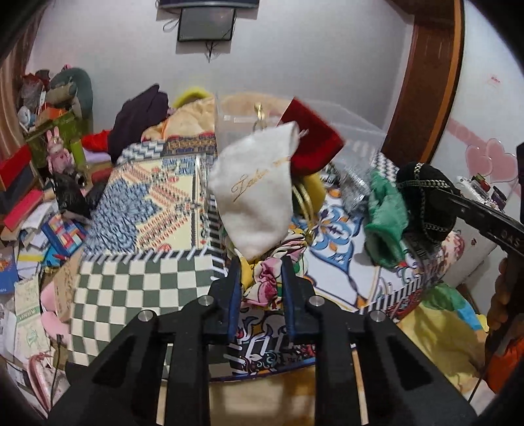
The segment joining the red pouch at 321,142 and the white plush cloth at 250,176 has a length of 79 mm.
In reality, the white plush cloth is 59 mm wide.
Comparing how far the white plush cloth and the red pouch at 321,142 are from the camera, the nearer is the white plush cloth.
